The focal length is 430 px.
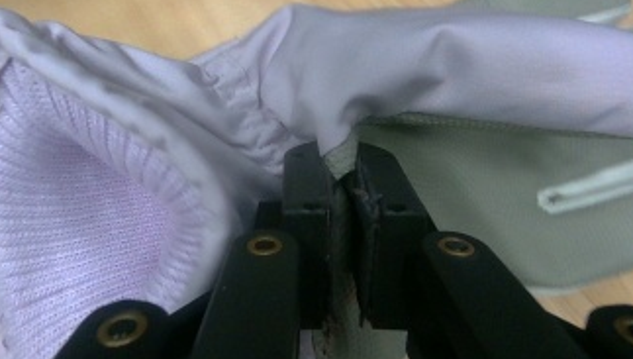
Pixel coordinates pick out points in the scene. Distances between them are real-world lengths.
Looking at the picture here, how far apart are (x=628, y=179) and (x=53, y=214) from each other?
24.7 centimetres

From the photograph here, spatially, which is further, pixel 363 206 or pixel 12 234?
pixel 12 234

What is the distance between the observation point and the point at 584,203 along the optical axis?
202mm

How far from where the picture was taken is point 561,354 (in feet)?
0.166

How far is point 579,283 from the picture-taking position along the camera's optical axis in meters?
0.188

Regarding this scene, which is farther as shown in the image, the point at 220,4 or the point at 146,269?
the point at 220,4

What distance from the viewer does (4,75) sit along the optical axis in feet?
0.451

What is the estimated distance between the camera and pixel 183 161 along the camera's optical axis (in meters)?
0.121

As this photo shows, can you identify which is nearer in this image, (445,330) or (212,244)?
(445,330)

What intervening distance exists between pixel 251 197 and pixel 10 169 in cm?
10.4

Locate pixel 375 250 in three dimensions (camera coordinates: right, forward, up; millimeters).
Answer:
(11, 80, -13)

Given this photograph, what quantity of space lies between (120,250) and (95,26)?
9.9 cm

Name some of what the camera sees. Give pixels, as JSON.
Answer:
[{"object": "lilac glove", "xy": [122, 169]}]

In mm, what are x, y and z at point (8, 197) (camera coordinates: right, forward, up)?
(-116, 154, -7)

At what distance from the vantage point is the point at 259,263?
0.067 m

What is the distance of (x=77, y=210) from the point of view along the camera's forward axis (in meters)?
0.157

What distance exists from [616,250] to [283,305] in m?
0.194

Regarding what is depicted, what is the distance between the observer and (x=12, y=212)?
0.500 feet
